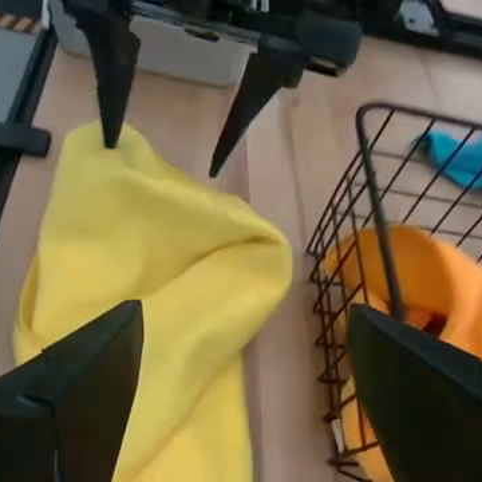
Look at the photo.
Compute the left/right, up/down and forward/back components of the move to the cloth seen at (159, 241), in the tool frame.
left by 42 mm, then down by 41 mm, then forward by 165 mm
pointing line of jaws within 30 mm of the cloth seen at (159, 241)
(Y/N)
N
